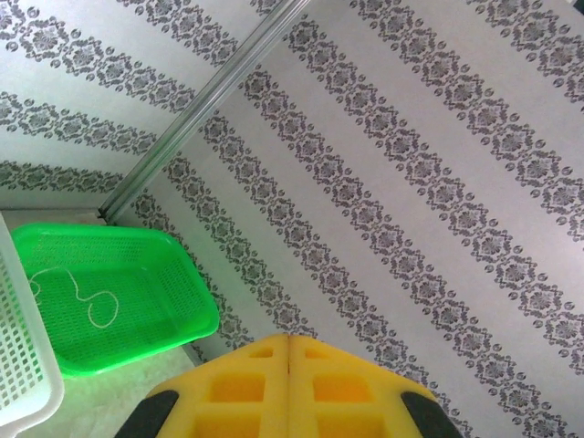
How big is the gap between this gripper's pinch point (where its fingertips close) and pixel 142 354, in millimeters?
550

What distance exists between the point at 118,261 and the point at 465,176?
2.318 ft

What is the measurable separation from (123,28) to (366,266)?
1.911ft

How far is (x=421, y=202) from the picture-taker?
2.168ft

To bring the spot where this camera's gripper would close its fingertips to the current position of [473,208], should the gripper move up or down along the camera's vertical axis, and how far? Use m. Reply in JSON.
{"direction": "up", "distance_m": 0.058}

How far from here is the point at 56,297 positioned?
0.615 metres

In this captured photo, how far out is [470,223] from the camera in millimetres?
633

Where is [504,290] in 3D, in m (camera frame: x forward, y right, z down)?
(0.621, 0.381, 0.120)

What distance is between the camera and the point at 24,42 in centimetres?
47.2

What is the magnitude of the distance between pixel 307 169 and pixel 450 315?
1.271 ft

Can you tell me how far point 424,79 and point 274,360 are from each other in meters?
0.684

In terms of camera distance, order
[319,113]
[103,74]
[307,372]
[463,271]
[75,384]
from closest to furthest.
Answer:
[307,372] → [75,384] → [103,74] → [463,271] → [319,113]

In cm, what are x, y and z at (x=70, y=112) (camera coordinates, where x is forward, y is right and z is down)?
(61.0, -36.9, -18.8)

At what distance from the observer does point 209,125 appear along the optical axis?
80.8 centimetres

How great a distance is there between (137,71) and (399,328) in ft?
2.214

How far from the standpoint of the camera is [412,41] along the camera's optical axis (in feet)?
2.121

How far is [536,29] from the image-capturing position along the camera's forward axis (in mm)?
577

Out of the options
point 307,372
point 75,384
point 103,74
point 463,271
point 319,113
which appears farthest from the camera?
point 319,113

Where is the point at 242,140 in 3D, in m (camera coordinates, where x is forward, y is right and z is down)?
(0.782, -0.095, -0.178)

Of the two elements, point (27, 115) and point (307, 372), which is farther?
point (27, 115)

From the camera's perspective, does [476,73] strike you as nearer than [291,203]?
Yes

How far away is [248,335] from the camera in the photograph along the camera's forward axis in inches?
31.64

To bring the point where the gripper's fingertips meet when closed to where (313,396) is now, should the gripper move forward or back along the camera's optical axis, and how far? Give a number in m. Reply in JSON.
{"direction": "back", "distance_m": 0.029}

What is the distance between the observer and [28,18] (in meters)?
0.453

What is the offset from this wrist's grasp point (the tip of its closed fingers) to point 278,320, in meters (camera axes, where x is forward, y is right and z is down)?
(0.683, -0.016, 0.179)

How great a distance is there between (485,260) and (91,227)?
2.336 ft

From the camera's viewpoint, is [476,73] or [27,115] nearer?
[27,115]
